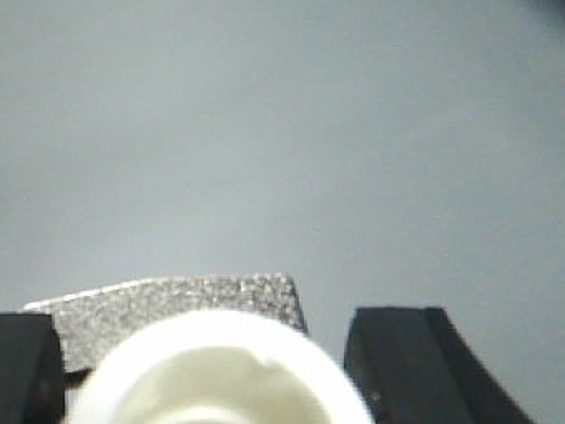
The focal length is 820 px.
Next, the distance between the spot at x=313, y=275 and the spot at x=278, y=32. Report lengths in feet. No need to be exact. Leave out the unit.
2

Next, the distance between the spot at x=32, y=145 and the spot at x=417, y=358. Report lengths in feet. No need to be exact. Leave out the unit.
5

Next, the distance between the spot at x=383, y=379 and the spot at x=22, y=39. Report lengths in feet. No need to be exact. Leave out the unit.
6

Does the camera see the spot at x=313, y=275 from a shorter distance than the spot at x=32, y=145?
Yep

